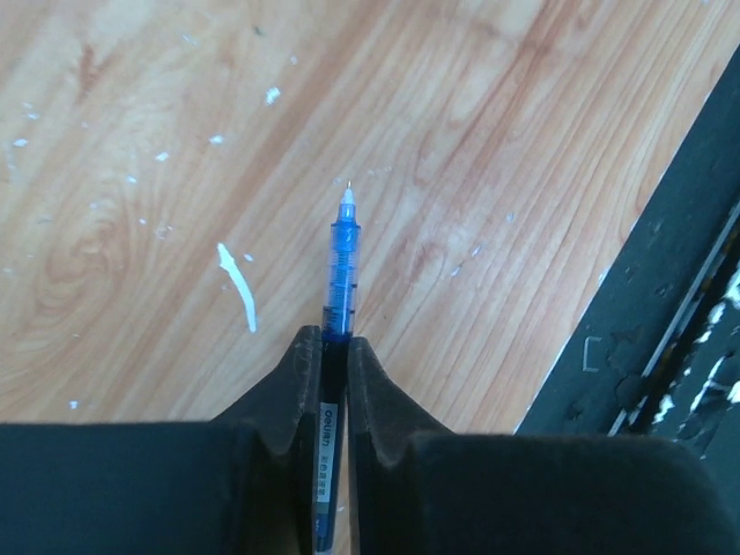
Input: What's the distance from my viewpoint to the spot at pixel (692, 195) (metres)?
Output: 0.193
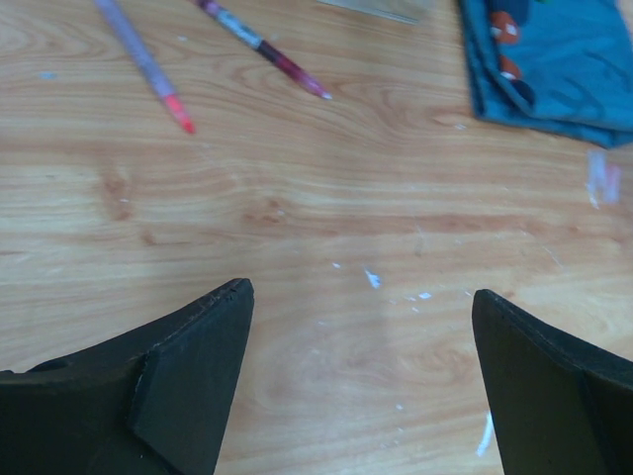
Input: What's the distance from my viewpoint to the spot at pixel (565, 82) (metres)?
Output: 0.341
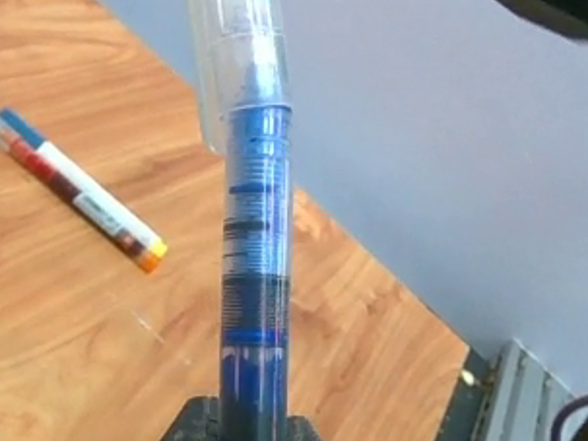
Input: What's the distance from my viewpoint to the spot at pixel (222, 101) (metres)?
Output: 0.120
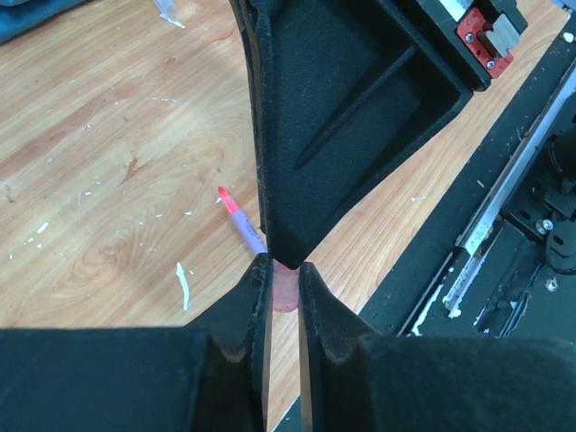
Input: What's the distance from my viewpoint to the spot at pixel (42, 215) (metres)?
Output: 0.274
